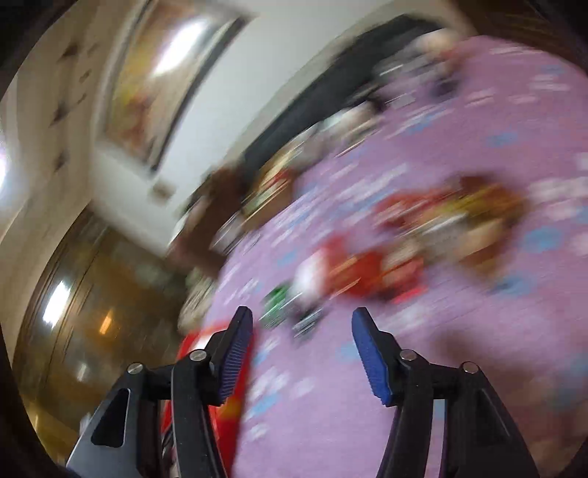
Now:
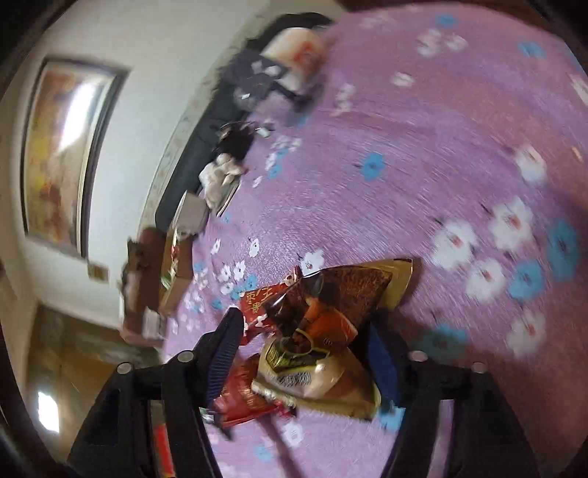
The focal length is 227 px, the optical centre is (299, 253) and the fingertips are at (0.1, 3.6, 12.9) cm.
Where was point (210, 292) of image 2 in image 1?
[323, 207]
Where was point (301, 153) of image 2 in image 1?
[441, 122]
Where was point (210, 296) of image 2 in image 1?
[323, 210]
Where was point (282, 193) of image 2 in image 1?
[420, 145]
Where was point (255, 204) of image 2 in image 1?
[391, 148]
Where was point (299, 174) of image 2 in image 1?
[438, 135]
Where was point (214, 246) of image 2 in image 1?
[336, 174]
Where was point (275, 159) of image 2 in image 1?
[414, 121]
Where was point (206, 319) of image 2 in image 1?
[310, 229]
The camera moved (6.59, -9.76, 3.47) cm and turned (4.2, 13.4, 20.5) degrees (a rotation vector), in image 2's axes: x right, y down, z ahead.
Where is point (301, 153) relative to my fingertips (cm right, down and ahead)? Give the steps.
Same point in image 1: (441, 122)
Lens distortion: too large to triangulate
Depth by eye ≈ 23.8 cm
Right of the camera ≈ 0.2 cm
Down from the camera ≈ -11.3 cm
From the fingertips = (right, down, depth) - fingertips = (0.2, -11.3, 23.8) - (0.1, 3.6, 12.9) = (0.1, -14.9, 10.9) cm
Would the fingertips close on that exact spot? no
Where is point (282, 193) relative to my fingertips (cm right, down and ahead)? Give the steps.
Same point in image 1: (420, 145)
Lens distortion: too large to triangulate
Depth by eye ≈ 24.2 cm
Right of the camera = (x - centre x) * depth / focal length = (282 - 299) * 24.2 / 227 = -1.8 cm
Down from the camera = (y - centre y) * depth / focal length = (193 - 253) * 24.2 / 227 = -6.4 cm
From the fingertips = (right, down, depth) - fingertips = (-1.8, -6.4, 24.2) - (0.1, 3.6, 12.9) = (-1.9, -10.0, 11.3) cm
Would the fingertips close on that exact spot? no
